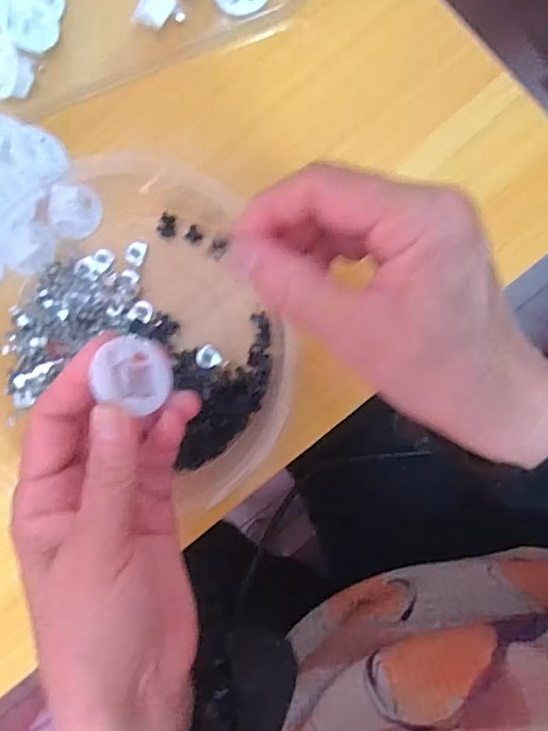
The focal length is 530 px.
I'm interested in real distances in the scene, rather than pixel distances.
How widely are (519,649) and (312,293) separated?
0.664 ft

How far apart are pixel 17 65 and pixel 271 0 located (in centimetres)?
15.1

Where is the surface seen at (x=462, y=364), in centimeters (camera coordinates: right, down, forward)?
(6.3, 0.0, 17.7)

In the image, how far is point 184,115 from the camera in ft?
1.033

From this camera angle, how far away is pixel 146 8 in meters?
0.288

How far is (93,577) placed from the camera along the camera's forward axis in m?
0.190

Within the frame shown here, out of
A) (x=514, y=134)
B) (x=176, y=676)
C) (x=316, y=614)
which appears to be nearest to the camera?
(x=176, y=676)

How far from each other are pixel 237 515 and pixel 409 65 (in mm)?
337

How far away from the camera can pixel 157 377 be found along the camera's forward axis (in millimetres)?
226

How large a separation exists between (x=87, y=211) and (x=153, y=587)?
0.215 metres

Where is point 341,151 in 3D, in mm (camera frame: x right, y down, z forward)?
(39, -124, 302)

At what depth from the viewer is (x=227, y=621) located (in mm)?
413

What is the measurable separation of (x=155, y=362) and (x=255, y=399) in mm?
85

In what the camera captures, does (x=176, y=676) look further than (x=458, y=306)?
Yes

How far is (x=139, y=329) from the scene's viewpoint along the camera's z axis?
30.8 cm

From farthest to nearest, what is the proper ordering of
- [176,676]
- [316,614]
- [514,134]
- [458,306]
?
[316,614]
[514,134]
[176,676]
[458,306]

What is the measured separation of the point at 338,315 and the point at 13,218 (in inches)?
9.10

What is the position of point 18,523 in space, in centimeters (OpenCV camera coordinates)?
(-10.0, 6.2, 21.1)

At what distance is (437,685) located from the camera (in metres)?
0.265

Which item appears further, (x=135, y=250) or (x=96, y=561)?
(x=135, y=250)

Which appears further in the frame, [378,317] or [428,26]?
[428,26]

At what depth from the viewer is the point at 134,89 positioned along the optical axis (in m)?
0.319

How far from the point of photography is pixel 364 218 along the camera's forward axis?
0.584 feet
